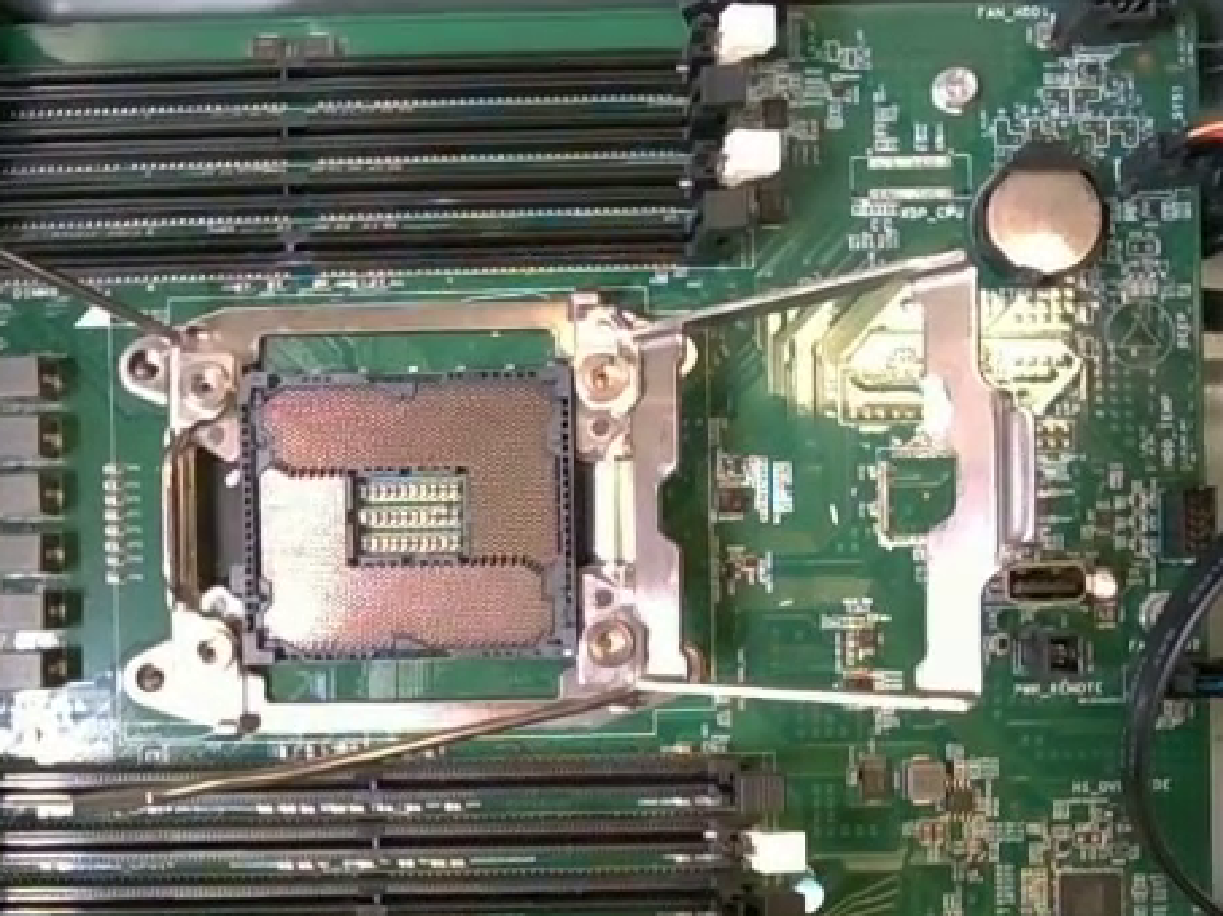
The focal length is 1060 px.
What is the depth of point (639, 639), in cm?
18.6
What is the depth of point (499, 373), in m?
0.19
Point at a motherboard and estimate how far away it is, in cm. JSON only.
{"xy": [664, 408], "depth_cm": 17.8}
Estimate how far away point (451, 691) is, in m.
0.19
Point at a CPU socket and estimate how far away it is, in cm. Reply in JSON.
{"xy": [359, 515], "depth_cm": 19.0}
